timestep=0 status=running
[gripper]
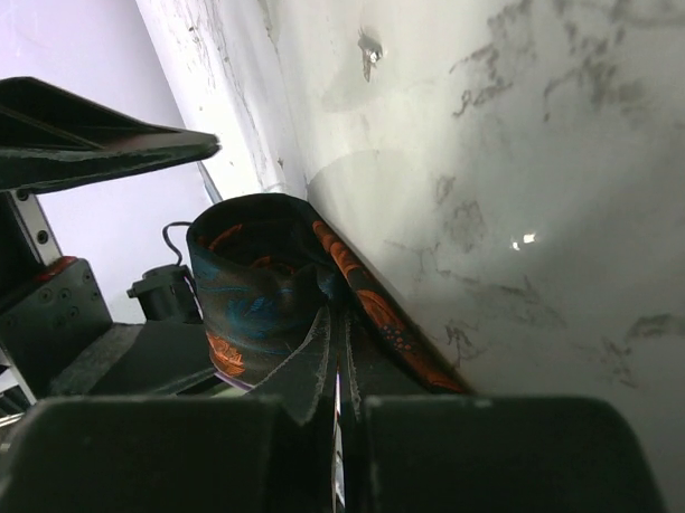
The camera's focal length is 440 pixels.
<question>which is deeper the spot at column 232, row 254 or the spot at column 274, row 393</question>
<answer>The spot at column 232, row 254</answer>
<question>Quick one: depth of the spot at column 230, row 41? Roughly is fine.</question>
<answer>17 centimeters</answer>
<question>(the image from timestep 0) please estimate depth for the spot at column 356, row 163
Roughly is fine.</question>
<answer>10 centimeters</answer>
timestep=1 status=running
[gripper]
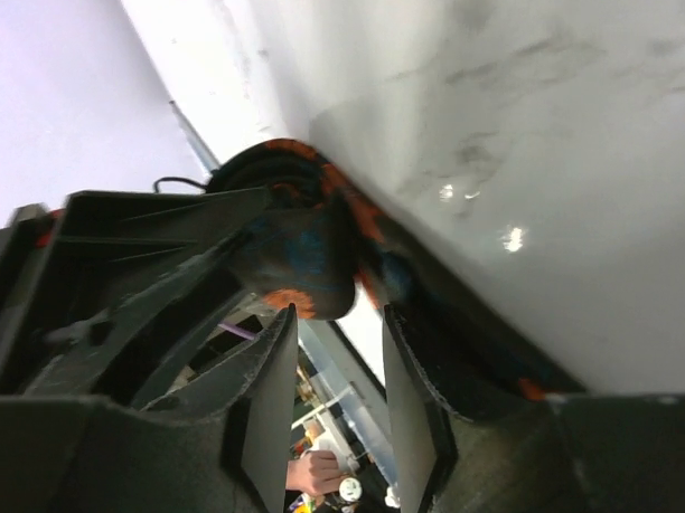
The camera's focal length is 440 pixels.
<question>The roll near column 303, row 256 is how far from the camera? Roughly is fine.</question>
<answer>15 centimeters</answer>
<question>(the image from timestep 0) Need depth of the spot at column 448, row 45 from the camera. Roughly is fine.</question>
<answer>6 centimeters</answer>
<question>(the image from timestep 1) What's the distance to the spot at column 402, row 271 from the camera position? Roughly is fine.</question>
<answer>13 centimeters</answer>
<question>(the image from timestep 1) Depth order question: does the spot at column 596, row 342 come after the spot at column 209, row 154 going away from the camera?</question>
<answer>No</answer>
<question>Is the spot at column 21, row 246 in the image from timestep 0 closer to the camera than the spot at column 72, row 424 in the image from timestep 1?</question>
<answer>No</answer>
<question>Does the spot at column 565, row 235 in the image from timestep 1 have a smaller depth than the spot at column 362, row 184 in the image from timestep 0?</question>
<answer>Yes</answer>
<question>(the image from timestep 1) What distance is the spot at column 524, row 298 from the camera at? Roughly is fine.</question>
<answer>9 centimeters</answer>
